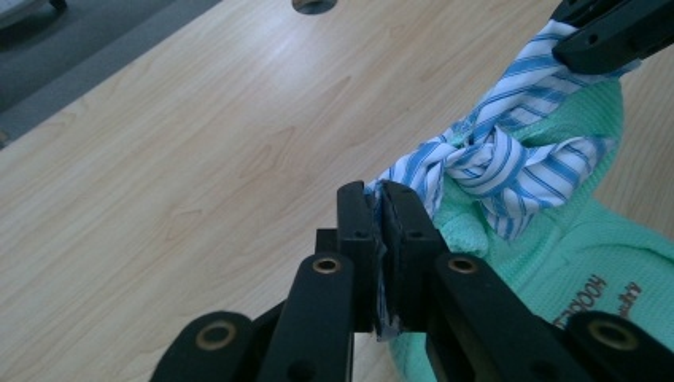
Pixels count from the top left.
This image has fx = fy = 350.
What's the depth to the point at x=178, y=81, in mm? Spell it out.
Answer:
Three hundred twenty-two millimetres
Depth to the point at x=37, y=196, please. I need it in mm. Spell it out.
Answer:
Two hundred seventy-five millimetres
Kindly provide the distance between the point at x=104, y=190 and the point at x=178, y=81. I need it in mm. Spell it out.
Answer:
One hundred nineteen millimetres
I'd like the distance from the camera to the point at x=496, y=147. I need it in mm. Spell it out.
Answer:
Ninety-nine millimetres
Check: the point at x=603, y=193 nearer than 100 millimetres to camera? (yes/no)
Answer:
No
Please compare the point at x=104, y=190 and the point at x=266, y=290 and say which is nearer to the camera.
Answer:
The point at x=266, y=290
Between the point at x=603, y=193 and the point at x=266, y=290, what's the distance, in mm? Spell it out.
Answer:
Two hundred forty-two millimetres
